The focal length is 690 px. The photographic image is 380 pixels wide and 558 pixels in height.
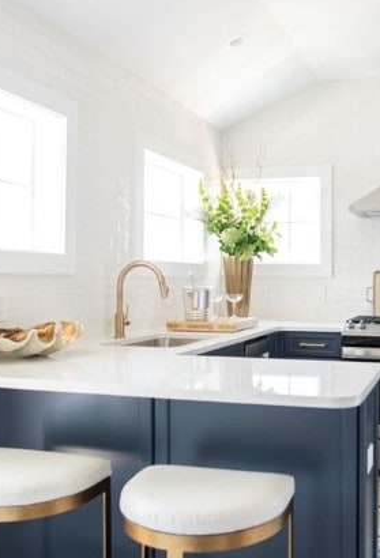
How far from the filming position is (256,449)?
2157 millimetres

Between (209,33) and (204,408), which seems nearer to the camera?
(204,408)

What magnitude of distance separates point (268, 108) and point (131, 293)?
84.7 inches

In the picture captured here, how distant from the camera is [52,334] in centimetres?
260

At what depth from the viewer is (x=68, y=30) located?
3237 mm

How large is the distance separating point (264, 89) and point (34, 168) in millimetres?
2313

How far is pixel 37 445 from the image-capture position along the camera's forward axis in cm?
243

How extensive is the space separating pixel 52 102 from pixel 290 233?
2.58 meters

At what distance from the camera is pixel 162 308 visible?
428 centimetres

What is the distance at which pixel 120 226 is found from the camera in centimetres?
372

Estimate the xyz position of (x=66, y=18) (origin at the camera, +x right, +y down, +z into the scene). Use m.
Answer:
(-0.54, -1.15, 3.14)

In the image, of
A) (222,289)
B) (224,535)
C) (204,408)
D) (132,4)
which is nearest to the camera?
(224,535)

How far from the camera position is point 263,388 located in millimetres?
1919

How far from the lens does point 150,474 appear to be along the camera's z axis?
1.91 m

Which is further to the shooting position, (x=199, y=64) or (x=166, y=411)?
(x=199, y=64)

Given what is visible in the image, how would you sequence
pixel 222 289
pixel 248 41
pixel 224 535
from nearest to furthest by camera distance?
pixel 224 535 → pixel 248 41 → pixel 222 289

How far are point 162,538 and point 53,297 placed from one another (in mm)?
1679

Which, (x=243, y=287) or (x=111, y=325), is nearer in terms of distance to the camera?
(x=111, y=325)

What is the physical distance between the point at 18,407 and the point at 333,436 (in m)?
1.13

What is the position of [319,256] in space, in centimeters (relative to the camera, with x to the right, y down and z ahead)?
(97, -16, 511)

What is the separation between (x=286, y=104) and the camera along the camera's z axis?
5.21 metres

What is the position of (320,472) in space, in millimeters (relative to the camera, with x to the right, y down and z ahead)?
(404, 600, 2077)

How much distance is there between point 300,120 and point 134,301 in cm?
215
